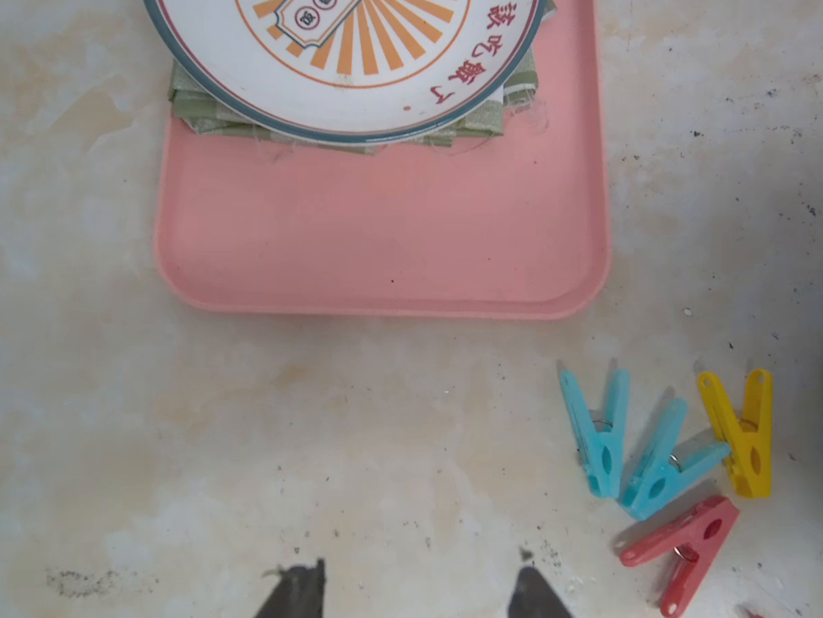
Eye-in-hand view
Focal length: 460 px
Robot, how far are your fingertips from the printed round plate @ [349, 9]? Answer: 24.2 centimetres
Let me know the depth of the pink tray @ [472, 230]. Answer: 23.1 centimetres
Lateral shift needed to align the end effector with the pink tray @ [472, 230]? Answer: Right: 3.8 centimetres
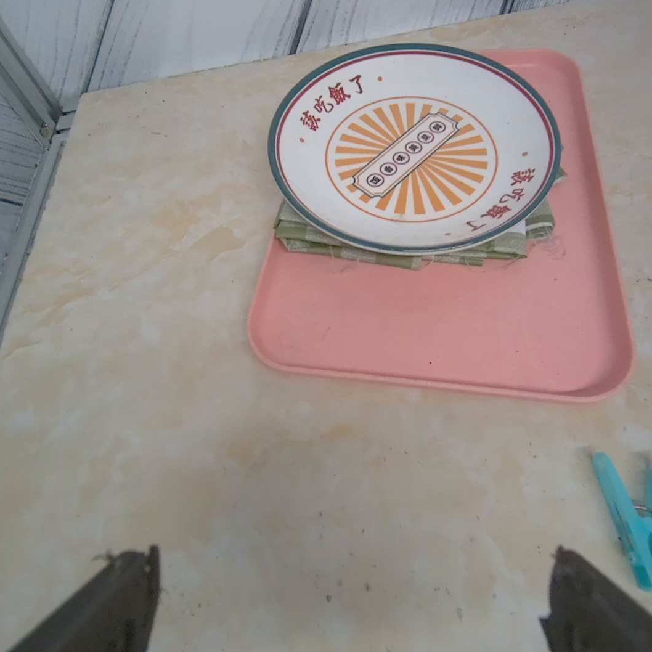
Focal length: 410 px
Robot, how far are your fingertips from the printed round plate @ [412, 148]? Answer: 27.3 centimetres
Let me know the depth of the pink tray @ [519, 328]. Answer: 24.2 centimetres
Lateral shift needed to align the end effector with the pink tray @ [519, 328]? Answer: Right: 10.8 centimetres
